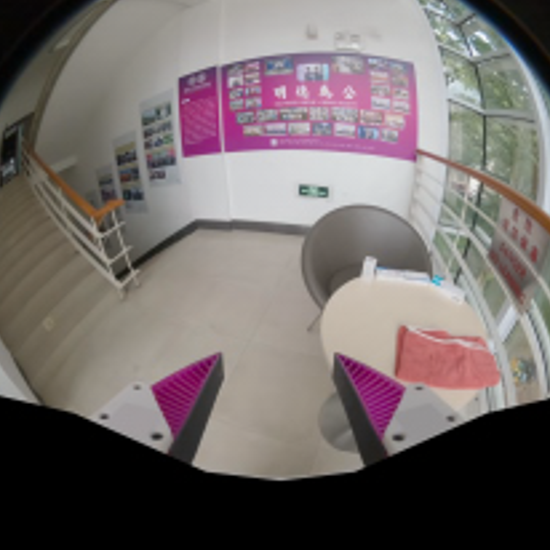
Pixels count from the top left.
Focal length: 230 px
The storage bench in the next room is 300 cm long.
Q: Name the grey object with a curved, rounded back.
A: a chair
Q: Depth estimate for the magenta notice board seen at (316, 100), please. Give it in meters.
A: 1.87 metres.
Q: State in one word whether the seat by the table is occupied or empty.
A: empty
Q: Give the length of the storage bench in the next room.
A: 300 cm
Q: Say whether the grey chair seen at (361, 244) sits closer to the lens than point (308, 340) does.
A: Yes.
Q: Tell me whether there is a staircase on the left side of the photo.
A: yes, there is
